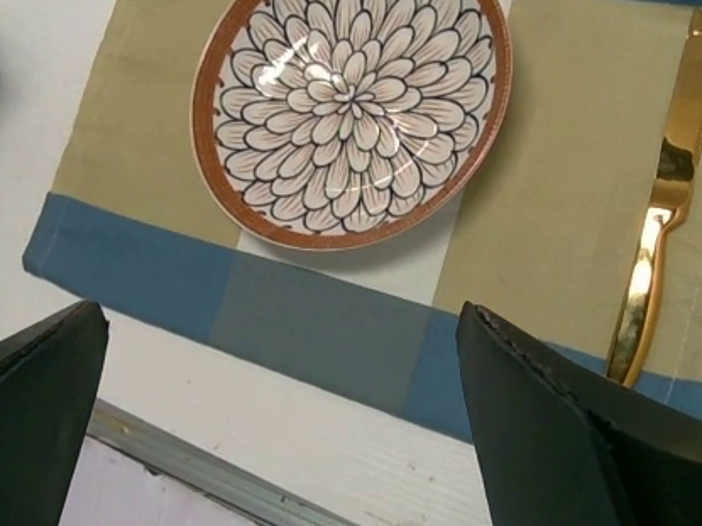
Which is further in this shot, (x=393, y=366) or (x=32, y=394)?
(x=393, y=366)

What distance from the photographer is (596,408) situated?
3.56 inches

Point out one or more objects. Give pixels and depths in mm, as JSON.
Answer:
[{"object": "gold knife", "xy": [663, 210], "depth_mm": 349}]

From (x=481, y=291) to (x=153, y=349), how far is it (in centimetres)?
22.8

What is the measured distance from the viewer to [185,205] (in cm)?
45.9

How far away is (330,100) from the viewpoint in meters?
0.425

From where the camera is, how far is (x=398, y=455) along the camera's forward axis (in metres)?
0.382

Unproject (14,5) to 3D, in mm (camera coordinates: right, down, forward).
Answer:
(-303, -232, 569)

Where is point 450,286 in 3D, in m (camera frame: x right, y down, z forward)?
(0.056, 0.013, 0.382)

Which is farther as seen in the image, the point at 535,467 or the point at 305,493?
the point at 305,493

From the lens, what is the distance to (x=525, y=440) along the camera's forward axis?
10.8 cm

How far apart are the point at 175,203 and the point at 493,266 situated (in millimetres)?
226

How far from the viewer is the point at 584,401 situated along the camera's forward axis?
93 mm

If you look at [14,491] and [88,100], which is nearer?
[14,491]

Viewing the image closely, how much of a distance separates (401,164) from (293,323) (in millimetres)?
118

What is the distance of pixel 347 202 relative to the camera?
0.407 m

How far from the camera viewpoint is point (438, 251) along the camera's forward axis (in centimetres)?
38.8

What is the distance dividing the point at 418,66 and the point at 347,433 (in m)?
0.226
